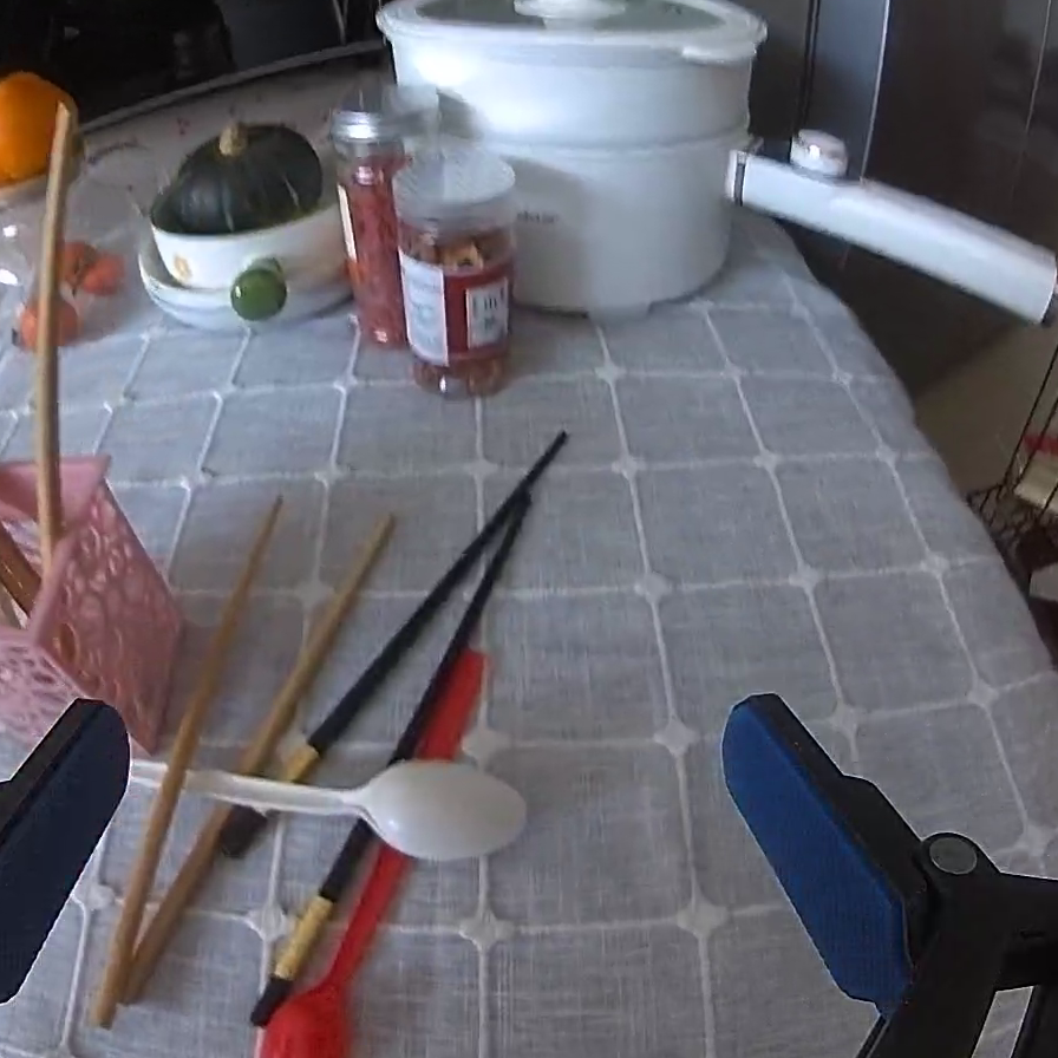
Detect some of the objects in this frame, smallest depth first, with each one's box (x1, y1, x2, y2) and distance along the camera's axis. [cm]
1. black chopstick: [249, 498, 530, 1027]; 20.0 cm
2. white plastic spoon: [129, 758, 527, 861]; 22.0 cm
3. wooden chopstick: [123, 515, 396, 1003]; 22.3 cm
4. black chopstick: [220, 430, 568, 858]; 23.6 cm
5. wooden chopstick: [93, 497, 283, 1027]; 24.7 cm
6. glass spice jar: [393, 142, 516, 397]; 30.8 cm
7. glass spice jar: [329, 85, 438, 347]; 32.7 cm
8. white bowl: [150, 197, 345, 293]; 39.7 cm
9. dark green pumpkin: [151, 124, 325, 236]; 40.2 cm
10. white bowl: [138, 237, 351, 331]; 42.1 cm

